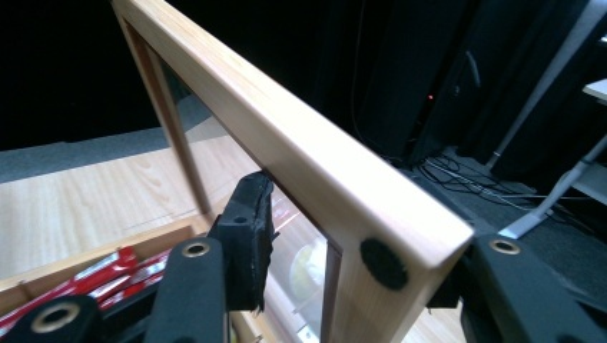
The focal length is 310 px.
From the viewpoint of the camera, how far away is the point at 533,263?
6.2cm

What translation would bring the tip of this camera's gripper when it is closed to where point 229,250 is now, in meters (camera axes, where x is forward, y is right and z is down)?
(-0.038, -0.026, 0.012)

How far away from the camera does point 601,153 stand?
1.40 meters

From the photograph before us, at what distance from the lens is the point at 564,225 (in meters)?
1.65

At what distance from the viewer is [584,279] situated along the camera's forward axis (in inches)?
53.72

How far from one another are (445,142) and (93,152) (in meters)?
1.93

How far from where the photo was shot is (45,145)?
136.7cm

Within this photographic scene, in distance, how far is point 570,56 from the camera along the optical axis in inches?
58.31

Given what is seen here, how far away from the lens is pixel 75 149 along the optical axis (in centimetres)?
140.4

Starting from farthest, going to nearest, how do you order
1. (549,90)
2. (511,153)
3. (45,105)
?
(511,153) > (549,90) > (45,105)

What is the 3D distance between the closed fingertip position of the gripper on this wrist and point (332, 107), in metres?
1.57

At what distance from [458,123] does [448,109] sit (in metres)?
0.33

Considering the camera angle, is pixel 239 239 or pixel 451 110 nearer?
pixel 239 239

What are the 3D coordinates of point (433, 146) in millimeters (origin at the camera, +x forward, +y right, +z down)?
(1819, 761, -146)

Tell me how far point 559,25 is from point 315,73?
118.7 cm

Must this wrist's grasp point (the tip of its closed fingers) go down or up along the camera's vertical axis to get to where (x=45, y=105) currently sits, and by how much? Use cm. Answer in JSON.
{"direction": "up", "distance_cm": 27.0}

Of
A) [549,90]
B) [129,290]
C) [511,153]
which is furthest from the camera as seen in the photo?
[511,153]

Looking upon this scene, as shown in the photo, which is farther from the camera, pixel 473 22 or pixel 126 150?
pixel 126 150

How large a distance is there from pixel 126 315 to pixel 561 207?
7.341ft

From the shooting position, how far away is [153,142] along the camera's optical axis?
153.5 centimetres

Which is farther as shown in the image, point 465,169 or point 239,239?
point 465,169

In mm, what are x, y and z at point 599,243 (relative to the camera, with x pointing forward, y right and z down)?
(1575, 1506, 369)

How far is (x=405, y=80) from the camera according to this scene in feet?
4.77

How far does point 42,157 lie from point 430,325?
1.61m

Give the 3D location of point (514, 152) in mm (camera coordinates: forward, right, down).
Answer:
(1788, 1224, -111)

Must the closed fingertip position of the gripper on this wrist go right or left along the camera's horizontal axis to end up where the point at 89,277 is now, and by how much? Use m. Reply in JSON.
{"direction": "left", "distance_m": 0.191}

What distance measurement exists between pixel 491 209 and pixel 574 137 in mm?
556
